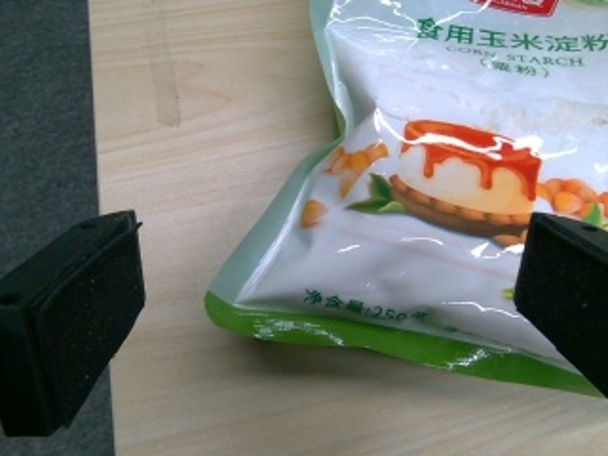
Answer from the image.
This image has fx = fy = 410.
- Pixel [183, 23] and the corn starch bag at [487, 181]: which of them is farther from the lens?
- pixel [183, 23]
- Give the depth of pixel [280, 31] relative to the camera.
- 198 millimeters
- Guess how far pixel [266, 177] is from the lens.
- 172 millimeters
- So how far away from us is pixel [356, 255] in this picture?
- 124 millimeters
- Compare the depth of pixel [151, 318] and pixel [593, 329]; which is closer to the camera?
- pixel [593, 329]
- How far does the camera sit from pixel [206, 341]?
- 149 millimeters
